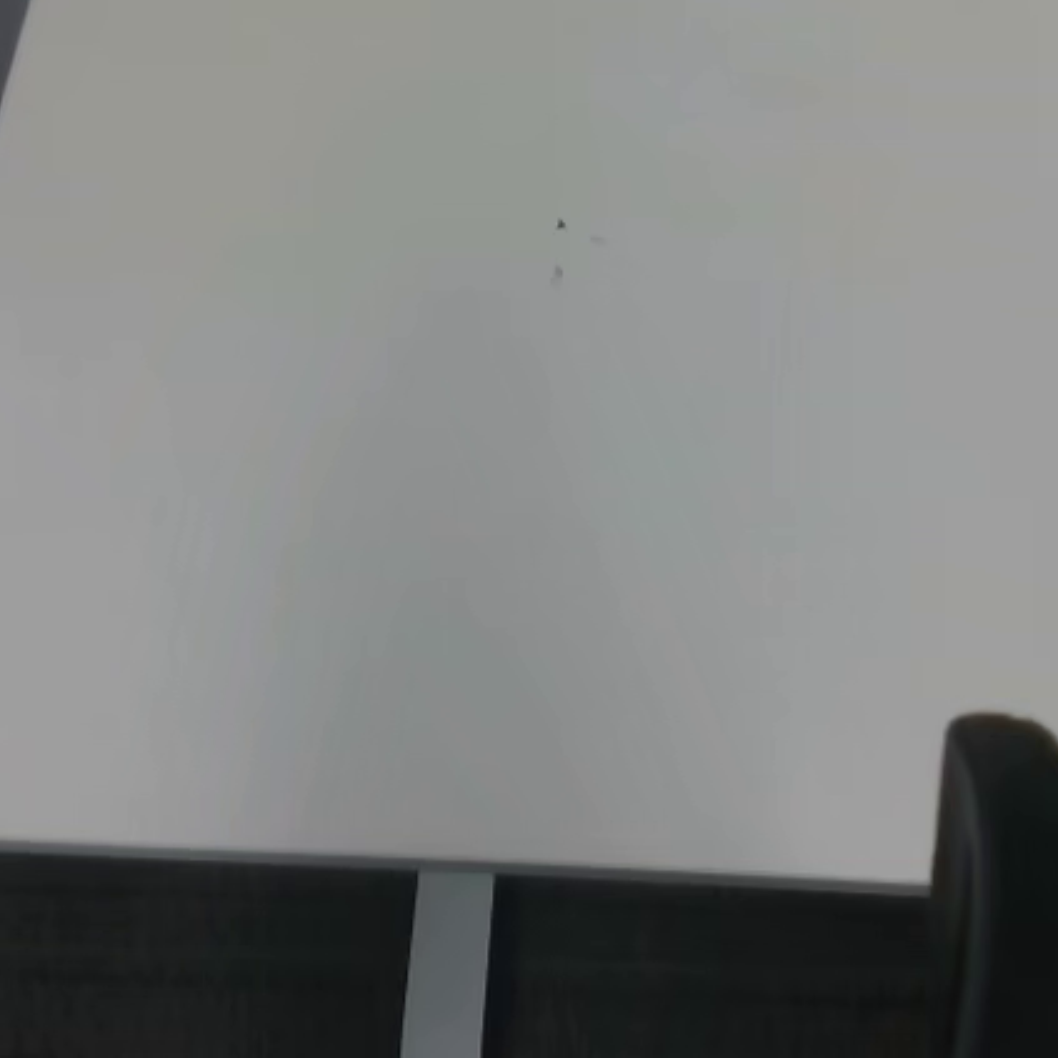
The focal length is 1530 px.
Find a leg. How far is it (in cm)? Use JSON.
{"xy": [446, 959], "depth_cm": 124.9}
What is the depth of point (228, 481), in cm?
52.3
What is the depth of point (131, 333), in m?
0.55
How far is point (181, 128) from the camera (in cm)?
58.9
